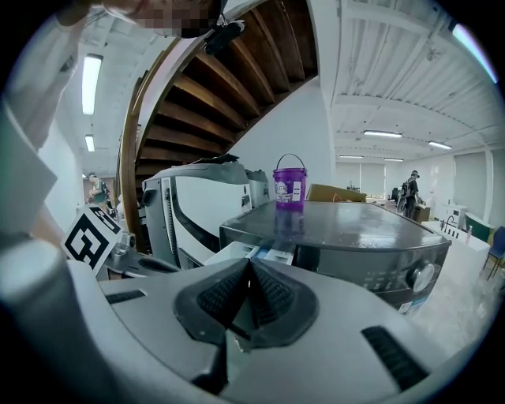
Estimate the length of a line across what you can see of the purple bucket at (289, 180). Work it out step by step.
Real size ≈ 13.2 cm
Opposite edges: (275, 180), (304, 182)
Size in pixels = √((304 - 275)² + (182 - 180)²) = 29 px
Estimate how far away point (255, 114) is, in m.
1.446
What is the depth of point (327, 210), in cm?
43.8
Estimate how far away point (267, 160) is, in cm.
162.6
